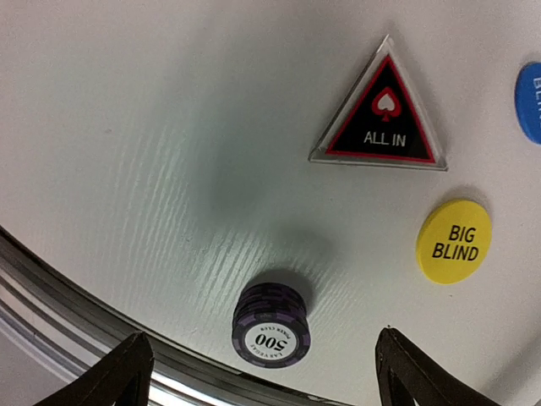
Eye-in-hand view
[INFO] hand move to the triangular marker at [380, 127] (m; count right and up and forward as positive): [0.054, 0.065, 0.064]
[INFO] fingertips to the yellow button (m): 0.117
